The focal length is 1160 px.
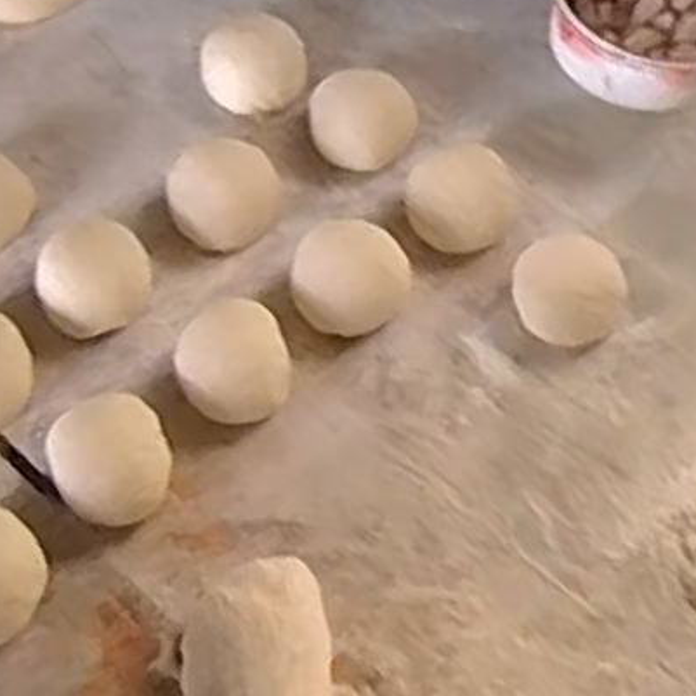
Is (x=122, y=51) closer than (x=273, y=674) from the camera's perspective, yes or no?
No

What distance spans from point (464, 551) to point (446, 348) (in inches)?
4.61

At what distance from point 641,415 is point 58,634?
12.83 inches

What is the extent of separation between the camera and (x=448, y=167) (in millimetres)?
688

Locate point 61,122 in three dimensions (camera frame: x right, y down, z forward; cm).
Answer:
(-17.2, -13.6, 69.5)

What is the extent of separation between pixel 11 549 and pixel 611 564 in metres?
0.29

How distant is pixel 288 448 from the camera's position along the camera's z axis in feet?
1.99

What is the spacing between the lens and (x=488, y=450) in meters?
0.61

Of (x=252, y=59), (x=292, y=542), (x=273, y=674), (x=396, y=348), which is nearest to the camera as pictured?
(x=273, y=674)

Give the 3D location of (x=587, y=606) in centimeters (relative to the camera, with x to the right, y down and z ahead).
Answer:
(11.8, 12.8, 58.0)

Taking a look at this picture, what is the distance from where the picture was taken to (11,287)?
2.079ft

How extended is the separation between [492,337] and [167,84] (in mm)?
257

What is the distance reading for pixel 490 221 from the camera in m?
0.68

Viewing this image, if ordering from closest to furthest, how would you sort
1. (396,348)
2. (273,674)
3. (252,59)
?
1. (273,674)
2. (396,348)
3. (252,59)

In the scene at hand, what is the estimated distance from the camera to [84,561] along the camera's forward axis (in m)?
0.56

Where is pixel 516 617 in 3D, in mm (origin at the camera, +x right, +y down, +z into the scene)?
(82, 132, 574)

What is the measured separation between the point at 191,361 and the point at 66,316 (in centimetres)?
7.6

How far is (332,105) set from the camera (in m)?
0.70

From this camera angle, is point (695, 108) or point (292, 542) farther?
point (695, 108)

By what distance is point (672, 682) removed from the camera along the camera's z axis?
1.849ft

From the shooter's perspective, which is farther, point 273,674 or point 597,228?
point 597,228

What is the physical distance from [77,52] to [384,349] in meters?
0.28

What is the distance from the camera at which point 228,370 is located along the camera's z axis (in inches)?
23.18
